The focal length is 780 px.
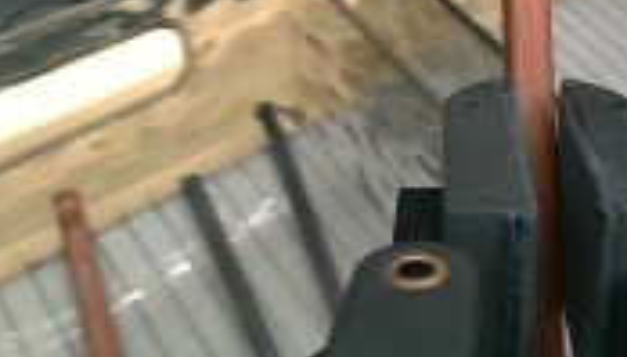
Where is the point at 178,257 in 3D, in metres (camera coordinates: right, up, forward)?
(-0.041, -0.024, 0.263)

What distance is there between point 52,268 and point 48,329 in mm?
21

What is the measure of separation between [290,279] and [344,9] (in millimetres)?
87

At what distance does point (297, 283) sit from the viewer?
0.836 feet

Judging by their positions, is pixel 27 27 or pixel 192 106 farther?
pixel 192 106

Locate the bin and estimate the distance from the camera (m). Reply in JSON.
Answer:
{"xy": [34, 102], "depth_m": 0.240}

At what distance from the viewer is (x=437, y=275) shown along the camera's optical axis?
0.225 feet

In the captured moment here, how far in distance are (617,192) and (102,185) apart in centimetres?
21.7

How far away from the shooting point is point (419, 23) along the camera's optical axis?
239 millimetres

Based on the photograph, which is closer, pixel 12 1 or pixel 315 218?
pixel 315 218

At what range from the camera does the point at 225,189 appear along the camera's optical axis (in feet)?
0.908

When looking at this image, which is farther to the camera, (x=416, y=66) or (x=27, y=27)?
(x=416, y=66)

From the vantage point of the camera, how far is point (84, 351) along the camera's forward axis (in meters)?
0.247

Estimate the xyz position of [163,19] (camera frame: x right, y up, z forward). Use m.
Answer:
(-0.043, 0.047, 0.240)

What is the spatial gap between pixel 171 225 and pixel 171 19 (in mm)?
68

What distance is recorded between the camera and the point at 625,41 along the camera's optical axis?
0.311m

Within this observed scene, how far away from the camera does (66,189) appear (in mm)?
265

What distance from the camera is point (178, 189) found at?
0.277 metres
